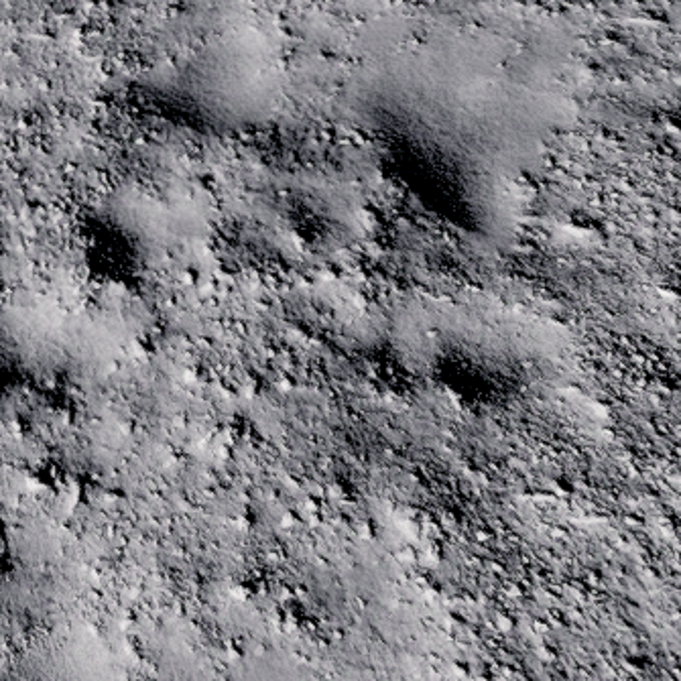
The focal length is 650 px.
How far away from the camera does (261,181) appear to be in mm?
4265

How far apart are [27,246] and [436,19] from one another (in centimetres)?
306

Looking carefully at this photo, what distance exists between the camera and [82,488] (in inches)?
129

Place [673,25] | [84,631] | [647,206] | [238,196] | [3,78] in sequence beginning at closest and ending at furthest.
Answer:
[84,631] < [647,206] < [238,196] < [673,25] < [3,78]

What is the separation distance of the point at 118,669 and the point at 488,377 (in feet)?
7.70

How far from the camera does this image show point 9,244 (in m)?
4.21

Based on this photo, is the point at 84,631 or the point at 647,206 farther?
the point at 647,206

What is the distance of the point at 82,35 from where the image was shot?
5.16 meters

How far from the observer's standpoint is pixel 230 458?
3.31 metres

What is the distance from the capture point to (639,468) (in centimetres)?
315

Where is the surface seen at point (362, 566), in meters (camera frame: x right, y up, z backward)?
(0.10, -1.08, -2.99)

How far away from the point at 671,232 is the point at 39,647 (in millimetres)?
3890

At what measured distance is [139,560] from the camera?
306 cm

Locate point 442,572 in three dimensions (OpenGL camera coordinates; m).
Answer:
(0.46, -1.09, -2.95)

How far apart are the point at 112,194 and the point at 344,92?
5.35 ft

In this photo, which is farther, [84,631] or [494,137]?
[494,137]

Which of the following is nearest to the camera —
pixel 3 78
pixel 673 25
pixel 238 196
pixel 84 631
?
pixel 84 631

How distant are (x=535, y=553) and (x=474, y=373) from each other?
3.15 ft

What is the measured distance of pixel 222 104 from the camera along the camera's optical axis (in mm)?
4642

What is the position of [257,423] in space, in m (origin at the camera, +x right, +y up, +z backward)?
(-0.46, -0.46, -3.41)

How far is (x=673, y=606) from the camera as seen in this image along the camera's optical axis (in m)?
2.82

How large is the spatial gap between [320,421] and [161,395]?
0.91 metres

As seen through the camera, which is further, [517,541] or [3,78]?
[3,78]
